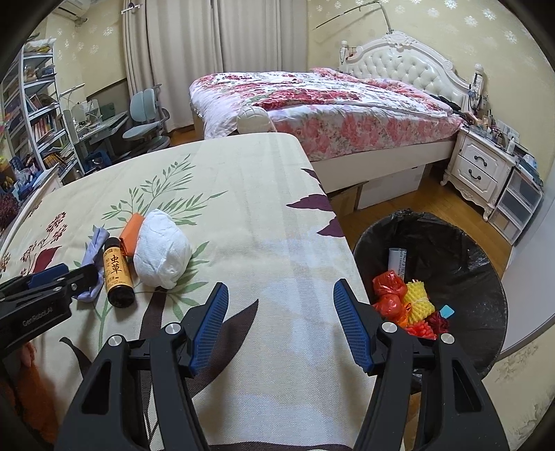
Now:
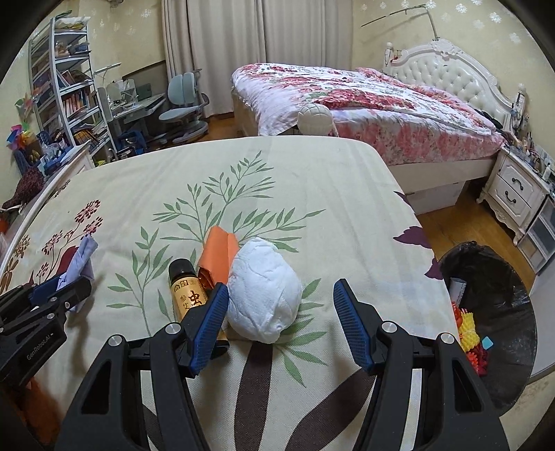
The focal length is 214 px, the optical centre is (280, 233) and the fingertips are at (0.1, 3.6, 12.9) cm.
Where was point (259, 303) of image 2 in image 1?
[156, 251]
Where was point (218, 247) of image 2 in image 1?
[135, 225]
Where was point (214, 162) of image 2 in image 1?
[151, 169]
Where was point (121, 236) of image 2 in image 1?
[78, 234]
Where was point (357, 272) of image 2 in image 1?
[242, 234]
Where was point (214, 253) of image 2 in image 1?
[133, 230]
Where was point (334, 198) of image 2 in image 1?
[238, 182]
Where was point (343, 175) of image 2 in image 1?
[252, 163]
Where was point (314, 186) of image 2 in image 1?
[224, 175]
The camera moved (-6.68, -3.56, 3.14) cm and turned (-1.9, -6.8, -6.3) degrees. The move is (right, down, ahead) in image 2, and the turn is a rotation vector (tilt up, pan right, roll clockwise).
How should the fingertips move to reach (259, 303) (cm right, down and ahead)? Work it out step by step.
In image 1: (156, 251)
Lens distortion: too large to triangulate
Depth by eye ≈ 10.5 cm
Right of the camera ≈ -1.1 cm
Down from the camera ≈ 3.6 cm
From the fingertips = (right, down, depth) − fingertips = (-1.1, 3.6, 10.5) − (0.1, 3.6, 12.9) = (-1.2, 0.0, -2.4) cm
Would closing now pinch that exact spot? yes
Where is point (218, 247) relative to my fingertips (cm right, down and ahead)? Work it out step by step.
In image 1: (135, 225)
Lens distortion: too large to triangulate
Depth by eye ≈ 14.4 cm
Right of the camera = (x − centre x) × depth / focal length = (218 − 280) × 14.4 / 214 = -4.2 cm
Down from the camera = (y − centre y) × depth / focal length = (247 − 233) × 14.4 / 214 = 0.9 cm
From the fingertips = (right, down, depth) − fingertips = (-4.2, 0.9, 14.4) − (0.1, 3.6, 12.9) = (-4.3, -2.7, 1.5) cm
Would closing now pinch that exact spot? no
